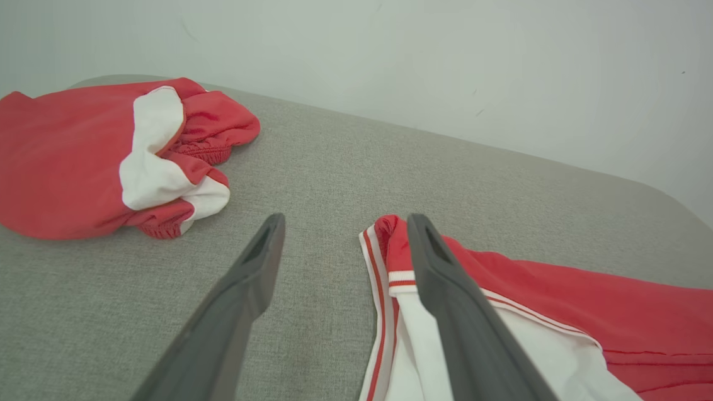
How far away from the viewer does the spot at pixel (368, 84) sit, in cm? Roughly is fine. I'd say 57 cm.
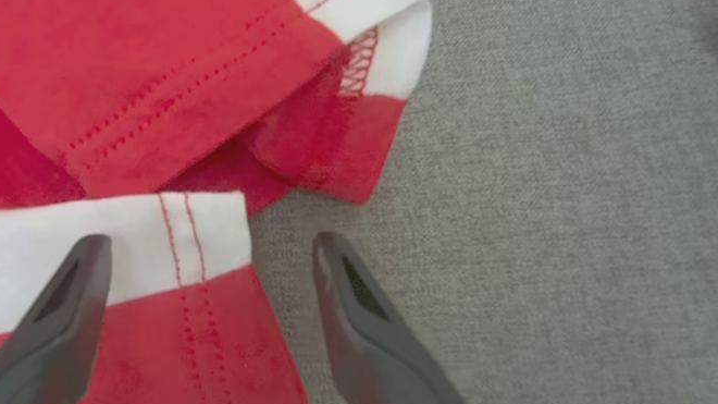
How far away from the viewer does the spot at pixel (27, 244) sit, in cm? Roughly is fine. I'd say 10 cm.
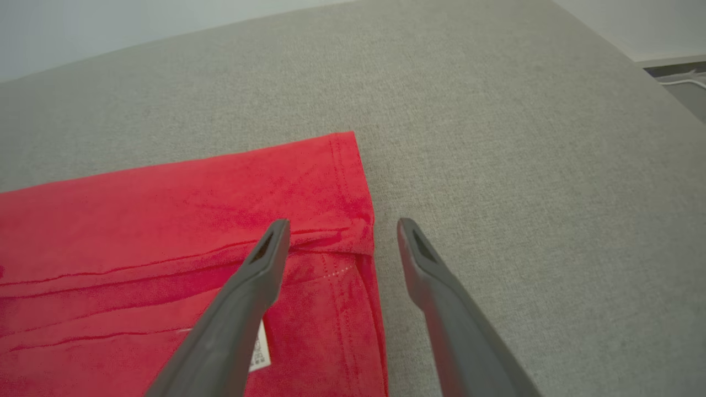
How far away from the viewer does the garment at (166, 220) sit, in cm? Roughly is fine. I'd say 16 cm.
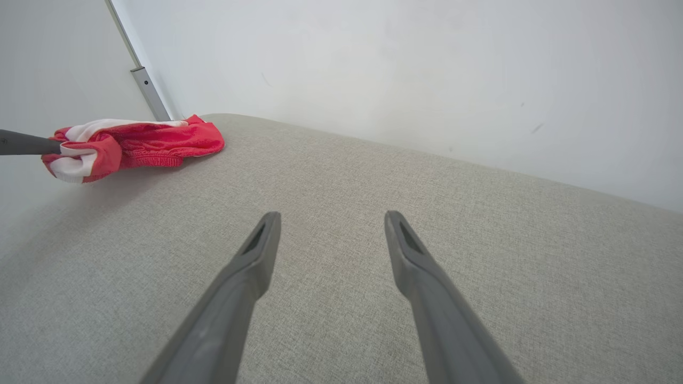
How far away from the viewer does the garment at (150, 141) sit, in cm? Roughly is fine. I'd say 33 cm.
